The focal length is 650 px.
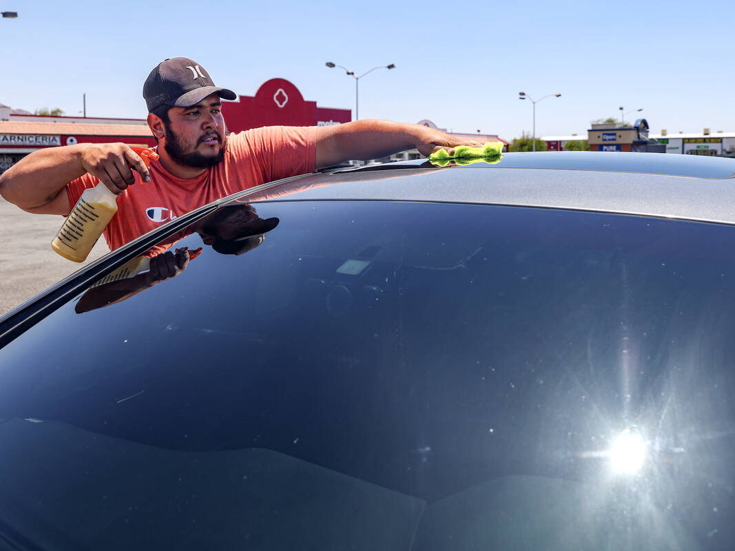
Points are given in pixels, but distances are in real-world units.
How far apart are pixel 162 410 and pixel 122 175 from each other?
146 cm

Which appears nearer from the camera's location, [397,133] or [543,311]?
[543,311]

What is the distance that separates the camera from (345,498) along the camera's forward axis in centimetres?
100

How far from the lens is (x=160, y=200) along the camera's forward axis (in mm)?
2761

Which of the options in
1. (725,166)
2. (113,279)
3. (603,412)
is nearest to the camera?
(603,412)

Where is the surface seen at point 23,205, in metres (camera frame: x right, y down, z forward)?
(-1.49, -0.30, 2.78)

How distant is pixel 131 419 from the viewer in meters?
1.20

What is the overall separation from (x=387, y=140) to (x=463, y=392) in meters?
1.96

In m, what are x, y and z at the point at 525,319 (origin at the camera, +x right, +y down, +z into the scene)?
(0.29, 0.08, 1.19)

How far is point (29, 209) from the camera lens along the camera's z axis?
2.87 m

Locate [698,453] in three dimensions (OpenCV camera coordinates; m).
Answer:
(0.48, 0.26, 0.95)

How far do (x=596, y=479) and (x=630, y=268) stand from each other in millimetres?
440

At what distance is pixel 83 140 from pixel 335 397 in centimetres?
5205

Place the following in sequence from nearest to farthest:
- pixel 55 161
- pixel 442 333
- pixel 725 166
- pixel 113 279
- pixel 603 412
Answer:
pixel 603 412, pixel 442 333, pixel 113 279, pixel 725 166, pixel 55 161

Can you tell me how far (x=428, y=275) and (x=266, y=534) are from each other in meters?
0.63

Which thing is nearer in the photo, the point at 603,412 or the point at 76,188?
the point at 603,412

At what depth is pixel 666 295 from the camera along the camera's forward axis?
3.81 ft

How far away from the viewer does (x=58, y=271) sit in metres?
8.92

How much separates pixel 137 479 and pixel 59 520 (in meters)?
0.13

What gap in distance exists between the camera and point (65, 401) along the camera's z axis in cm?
127

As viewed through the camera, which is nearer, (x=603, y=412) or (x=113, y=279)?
(x=603, y=412)

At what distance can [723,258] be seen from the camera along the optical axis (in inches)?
46.9

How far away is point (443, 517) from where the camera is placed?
94 centimetres
